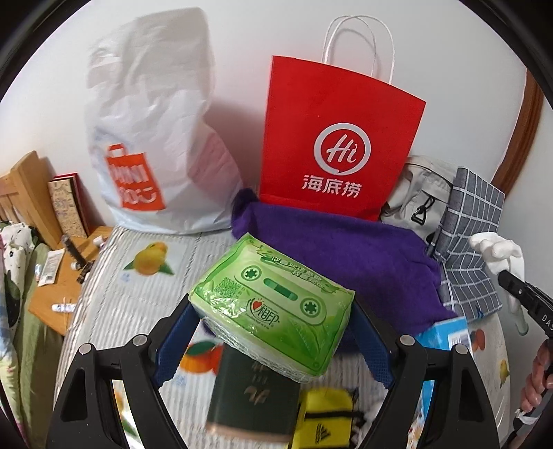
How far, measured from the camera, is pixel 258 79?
291mm

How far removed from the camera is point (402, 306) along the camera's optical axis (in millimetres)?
277

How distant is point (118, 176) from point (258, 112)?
26.0 cm

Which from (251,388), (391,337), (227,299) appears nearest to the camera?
(391,337)

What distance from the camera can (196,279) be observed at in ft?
0.93

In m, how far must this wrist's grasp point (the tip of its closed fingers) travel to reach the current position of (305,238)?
0.23

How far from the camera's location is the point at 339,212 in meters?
0.36

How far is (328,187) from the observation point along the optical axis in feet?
1.06

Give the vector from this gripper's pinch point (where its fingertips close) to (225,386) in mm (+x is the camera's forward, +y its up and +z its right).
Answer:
(22, -94, -42)

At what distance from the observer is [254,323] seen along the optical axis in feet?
0.28

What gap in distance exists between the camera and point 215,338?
23.5cm

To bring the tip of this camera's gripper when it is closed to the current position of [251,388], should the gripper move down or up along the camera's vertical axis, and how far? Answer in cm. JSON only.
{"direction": "down", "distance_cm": 9.6}

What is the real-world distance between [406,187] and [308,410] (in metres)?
0.39

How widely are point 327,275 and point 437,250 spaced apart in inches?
9.11

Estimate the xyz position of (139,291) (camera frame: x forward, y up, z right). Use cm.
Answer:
(25.5, -7.4, -19.1)

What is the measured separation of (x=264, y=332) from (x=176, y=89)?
223 millimetres

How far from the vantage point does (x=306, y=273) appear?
0.11 meters

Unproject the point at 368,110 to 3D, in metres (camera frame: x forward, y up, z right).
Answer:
(0.224, 0.174, 0.127)

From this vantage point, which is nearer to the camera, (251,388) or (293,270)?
(293,270)

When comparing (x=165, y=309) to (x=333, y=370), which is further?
(x=165, y=309)

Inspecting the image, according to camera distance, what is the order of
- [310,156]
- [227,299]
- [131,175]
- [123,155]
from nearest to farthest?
[227,299]
[123,155]
[131,175]
[310,156]

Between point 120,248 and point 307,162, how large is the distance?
0.34 meters

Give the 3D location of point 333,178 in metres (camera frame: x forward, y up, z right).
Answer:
(0.310, 0.096, 0.093)

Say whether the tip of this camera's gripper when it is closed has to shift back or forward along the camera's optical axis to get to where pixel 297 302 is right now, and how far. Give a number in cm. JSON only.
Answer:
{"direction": "back", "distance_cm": 3.7}

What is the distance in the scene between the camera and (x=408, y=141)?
0.25m

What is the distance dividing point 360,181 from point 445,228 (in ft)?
0.63

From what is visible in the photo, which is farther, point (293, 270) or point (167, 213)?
point (167, 213)
